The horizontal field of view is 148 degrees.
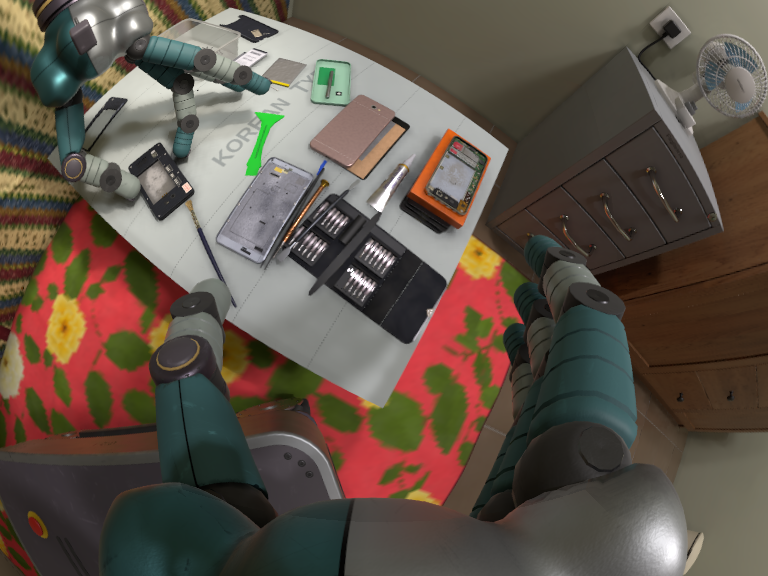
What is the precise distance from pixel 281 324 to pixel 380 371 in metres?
0.126

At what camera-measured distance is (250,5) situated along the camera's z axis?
0.545 metres

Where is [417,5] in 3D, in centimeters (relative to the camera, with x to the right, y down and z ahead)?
(9.7, -81.7, 58.3)

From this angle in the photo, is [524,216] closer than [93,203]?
No

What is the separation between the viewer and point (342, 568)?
0.024 m

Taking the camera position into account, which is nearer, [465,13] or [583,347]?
[583,347]

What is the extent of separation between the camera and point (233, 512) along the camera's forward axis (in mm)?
49

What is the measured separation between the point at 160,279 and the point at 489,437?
0.824m

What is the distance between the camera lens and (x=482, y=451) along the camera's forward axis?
2.025ft

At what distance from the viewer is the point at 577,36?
0.447 m

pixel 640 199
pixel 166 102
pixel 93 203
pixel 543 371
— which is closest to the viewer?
pixel 543 371

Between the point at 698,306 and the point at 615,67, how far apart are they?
1.922 feet

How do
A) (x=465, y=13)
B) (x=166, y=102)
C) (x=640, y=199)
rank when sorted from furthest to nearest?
1. (x=465, y=13)
2. (x=640, y=199)
3. (x=166, y=102)

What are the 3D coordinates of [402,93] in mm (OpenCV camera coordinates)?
(32, -339, 443)

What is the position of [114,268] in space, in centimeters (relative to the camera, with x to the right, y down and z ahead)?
(-59.3, -4.3, 46.5)

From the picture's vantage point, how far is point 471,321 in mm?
672

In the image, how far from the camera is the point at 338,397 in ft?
1.824

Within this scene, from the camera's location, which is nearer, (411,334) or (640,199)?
(411,334)

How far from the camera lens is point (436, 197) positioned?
0.367 m

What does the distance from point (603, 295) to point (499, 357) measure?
2.049 ft

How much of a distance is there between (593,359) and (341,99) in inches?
18.89

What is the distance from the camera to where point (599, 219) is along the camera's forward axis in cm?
50.6

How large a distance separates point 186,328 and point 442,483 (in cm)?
65.7
